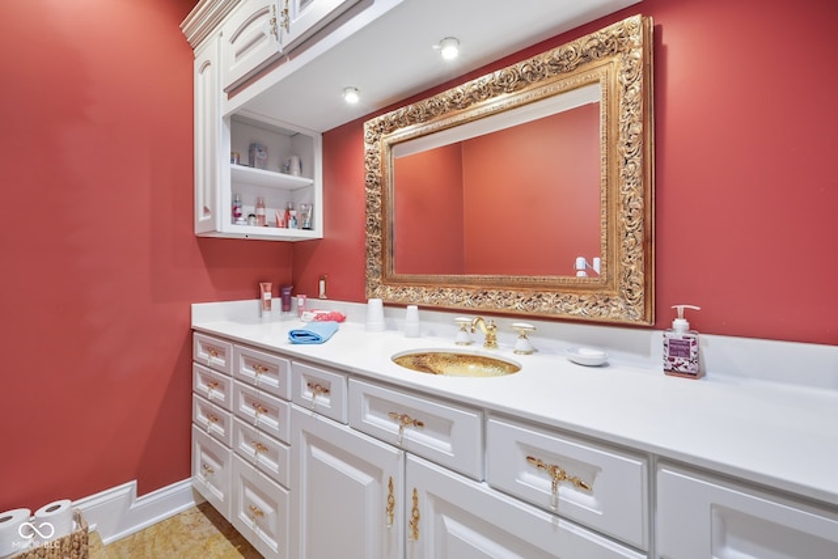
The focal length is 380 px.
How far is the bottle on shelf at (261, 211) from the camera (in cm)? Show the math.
Edges: (260, 196), (261, 226)
True span ≈ 16.1 cm
Span in pixels = √((261 − 260)² + (226 − 196)²) = 30 px
Depth = focal length × true span / span in pixels = 380 × 16.1 / 30 = 203.9 cm
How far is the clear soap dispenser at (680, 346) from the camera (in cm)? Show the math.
Edges: (681, 304), (684, 377)
True span ≈ 18.2 cm
Span in pixels = √((684 − 681)² + (377 − 304)²) = 73 px
Depth = focal length × true span / span in pixels = 380 × 18.2 / 73 = 94.7 cm
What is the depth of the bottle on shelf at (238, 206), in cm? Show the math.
Edges: (236, 193), (238, 224)
True span ≈ 15.5 cm
Span in pixels = √((238 − 236)² + (224 − 193)²) = 31 px
Depth = focal length × true span / span in pixels = 380 × 15.5 / 31 = 190.0 cm
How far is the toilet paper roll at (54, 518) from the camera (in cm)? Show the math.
Edges: (33, 523), (73, 508)
True span ≈ 16.0 cm
Span in pixels = √((73 − 33)² + (523 − 508)²) = 43 px
Depth = focal length × true span / span in pixels = 380 × 16.0 / 43 = 141.4 cm
